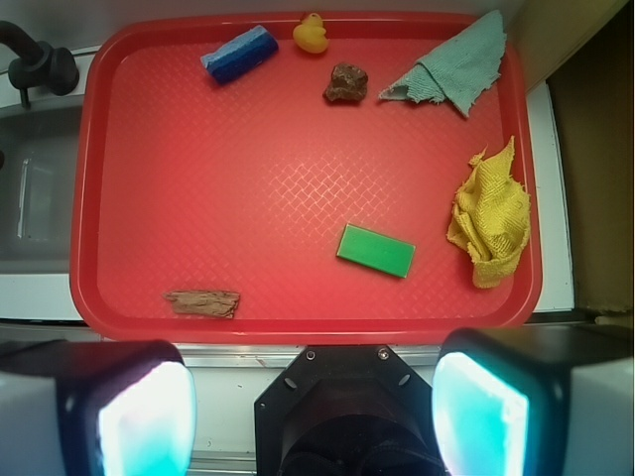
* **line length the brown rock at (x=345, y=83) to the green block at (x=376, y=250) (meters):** 0.154
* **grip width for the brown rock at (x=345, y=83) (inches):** 1.4
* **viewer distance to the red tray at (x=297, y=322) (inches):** 11.3
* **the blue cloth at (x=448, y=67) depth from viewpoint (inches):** 11.3
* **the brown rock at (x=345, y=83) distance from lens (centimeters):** 29.4
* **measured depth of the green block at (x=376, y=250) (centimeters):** 28.4
